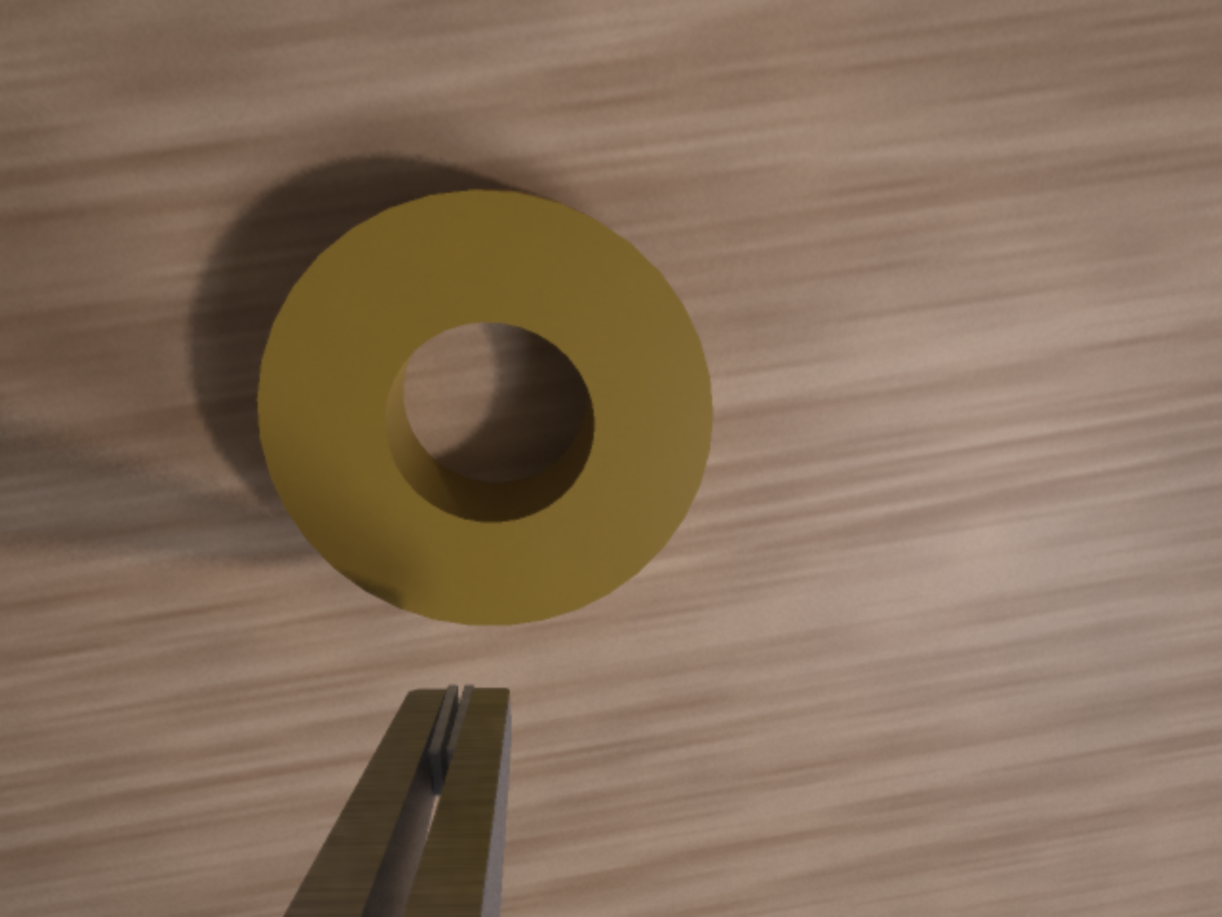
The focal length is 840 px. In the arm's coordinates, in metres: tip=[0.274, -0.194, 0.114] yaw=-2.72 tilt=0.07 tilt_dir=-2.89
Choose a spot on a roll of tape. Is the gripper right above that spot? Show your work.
Roll of tape: pixel (440, 512)
Where the gripper would land: (479, 584)
Gap right in the image ≈ -0.003 m
Gap up in the image ≈ 0.022 m
Image right, in the arm's axes = (cos(yaw), sin(yaw)) = (cos(-2.72), sin(-2.72)) = (-0.912, -0.409)
Image up, in the arm's axes = (-sin(yaw), cos(yaw)) = (0.409, -0.912)
Move = gap right × image right + gap up × image up = -0.003 × (-0.912, -0.409) + 0.022 × (0.409, -0.912) = (0.012, -0.019) m
New position = tip + move = (0.274, -0.194) + (0.012, -0.019) = (0.286, -0.213) m
Distance to move = √(0.012² + (-0.019)²) = 0.022 m
Lined up (within 0.02 m)? 0.022 ≥ 0.02, so no
